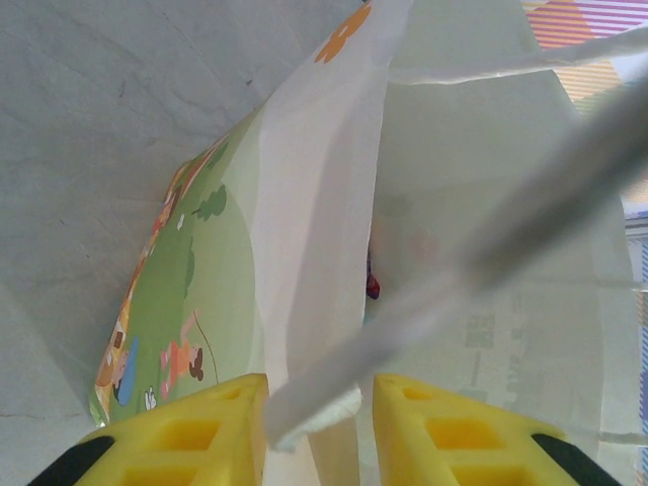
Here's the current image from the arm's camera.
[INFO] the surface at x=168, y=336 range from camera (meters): 0.18
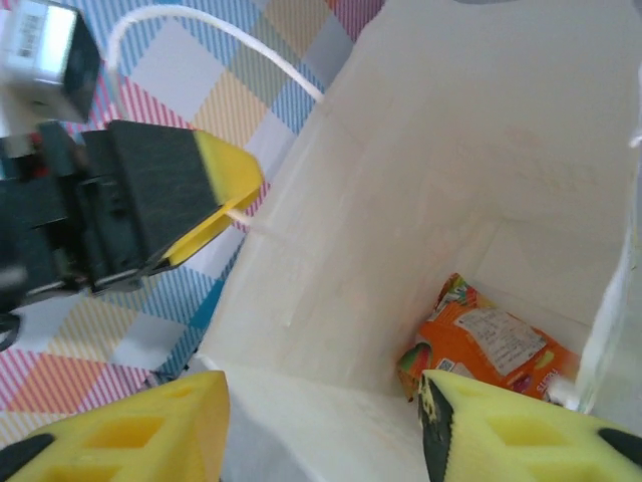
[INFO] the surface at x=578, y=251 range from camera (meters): 0.34
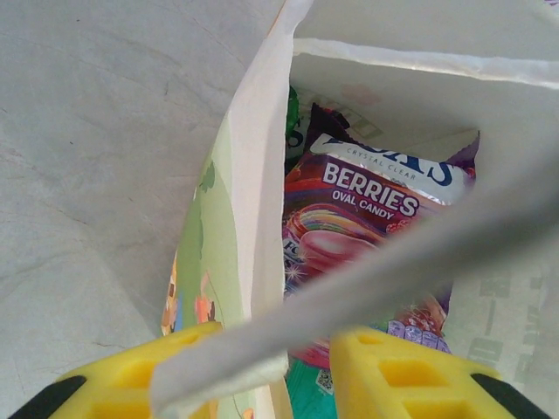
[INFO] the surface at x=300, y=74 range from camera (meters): 0.20
